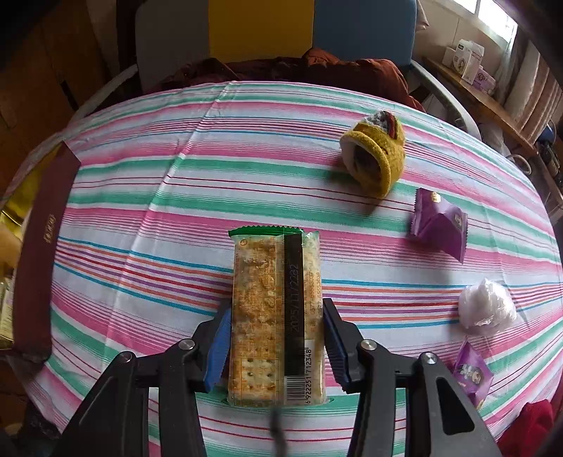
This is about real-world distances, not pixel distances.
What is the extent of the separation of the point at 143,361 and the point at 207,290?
0.07 m

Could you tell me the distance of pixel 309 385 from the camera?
0.09 m

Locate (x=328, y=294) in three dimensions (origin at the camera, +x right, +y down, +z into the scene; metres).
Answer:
(0.034, 0.032, 0.137)

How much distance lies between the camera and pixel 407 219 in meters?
0.16

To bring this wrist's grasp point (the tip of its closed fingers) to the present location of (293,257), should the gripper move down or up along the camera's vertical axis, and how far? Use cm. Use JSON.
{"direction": "up", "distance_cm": 3.0}

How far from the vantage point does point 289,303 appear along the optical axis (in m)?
0.11

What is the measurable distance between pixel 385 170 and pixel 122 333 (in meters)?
0.24

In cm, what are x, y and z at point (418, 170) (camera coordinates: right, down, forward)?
(15.4, -8.2, 18.8)

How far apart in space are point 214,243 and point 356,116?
0.23 metres

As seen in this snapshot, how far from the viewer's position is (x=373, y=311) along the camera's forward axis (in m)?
0.13

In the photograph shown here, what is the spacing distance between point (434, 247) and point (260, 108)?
0.794 feet

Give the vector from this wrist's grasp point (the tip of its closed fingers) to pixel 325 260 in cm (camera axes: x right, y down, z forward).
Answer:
(3.3, -2.6, 1.8)

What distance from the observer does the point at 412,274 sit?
14.2 centimetres

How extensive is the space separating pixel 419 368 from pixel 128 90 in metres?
1.21

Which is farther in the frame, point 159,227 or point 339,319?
point 159,227

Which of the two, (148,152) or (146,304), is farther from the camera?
(148,152)

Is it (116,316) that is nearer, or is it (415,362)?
(415,362)

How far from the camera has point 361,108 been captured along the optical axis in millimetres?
234

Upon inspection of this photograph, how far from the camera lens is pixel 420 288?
137mm

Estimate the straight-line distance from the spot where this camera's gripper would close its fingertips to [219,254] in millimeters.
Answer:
54

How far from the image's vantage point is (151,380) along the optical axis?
0.06 metres

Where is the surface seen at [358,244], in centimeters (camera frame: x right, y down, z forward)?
(6.1, -0.1, 15.3)

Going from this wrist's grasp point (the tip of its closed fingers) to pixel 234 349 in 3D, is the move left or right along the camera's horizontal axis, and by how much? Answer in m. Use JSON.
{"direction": "left", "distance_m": 0.022}

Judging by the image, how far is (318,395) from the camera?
89mm

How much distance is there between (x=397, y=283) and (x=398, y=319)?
27 millimetres

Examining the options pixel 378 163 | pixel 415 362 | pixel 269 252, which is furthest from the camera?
pixel 378 163

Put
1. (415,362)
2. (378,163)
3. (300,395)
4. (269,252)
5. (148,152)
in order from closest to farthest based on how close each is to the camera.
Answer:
(415,362) < (300,395) < (269,252) < (378,163) < (148,152)
